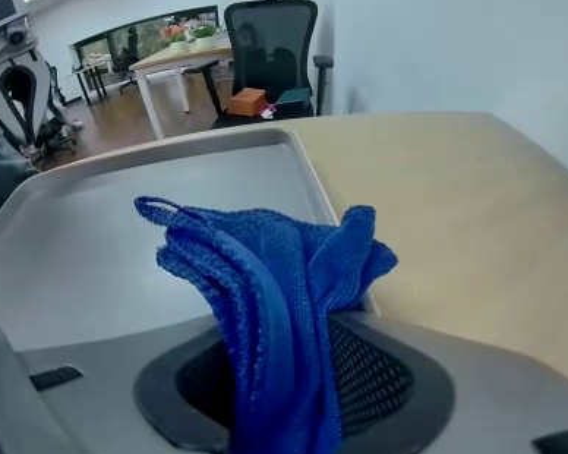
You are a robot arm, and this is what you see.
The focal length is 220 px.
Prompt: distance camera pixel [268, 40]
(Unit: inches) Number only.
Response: 38.5

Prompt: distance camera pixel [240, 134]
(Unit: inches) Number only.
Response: 8.8

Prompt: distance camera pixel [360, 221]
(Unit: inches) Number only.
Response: 4.2

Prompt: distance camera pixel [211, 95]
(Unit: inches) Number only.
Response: 40.3

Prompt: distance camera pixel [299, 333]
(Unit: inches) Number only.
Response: 3.7

